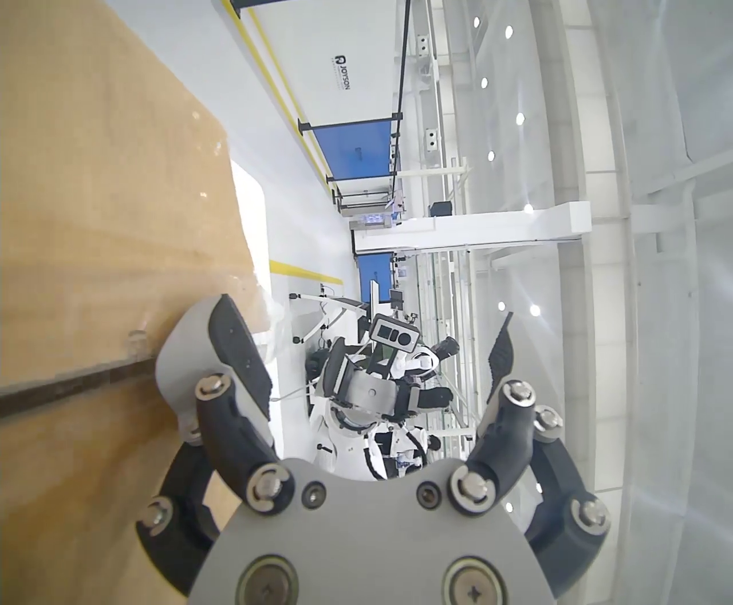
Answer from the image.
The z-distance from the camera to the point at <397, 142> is 3.187 metres.
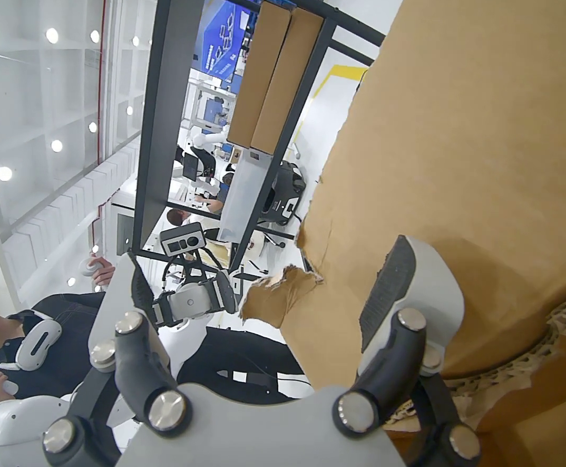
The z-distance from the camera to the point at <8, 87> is 2.857 metres.
